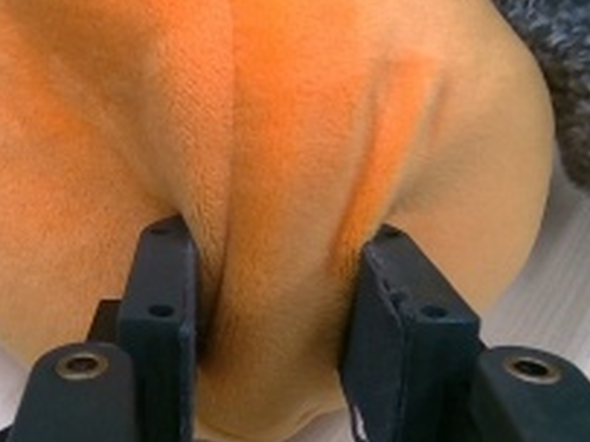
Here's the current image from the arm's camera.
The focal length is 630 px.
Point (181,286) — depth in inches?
3.1
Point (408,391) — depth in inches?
3.1
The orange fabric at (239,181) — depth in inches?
3.5
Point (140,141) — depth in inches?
3.7
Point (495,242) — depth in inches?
4.8
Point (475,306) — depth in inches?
5.2
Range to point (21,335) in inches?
4.5
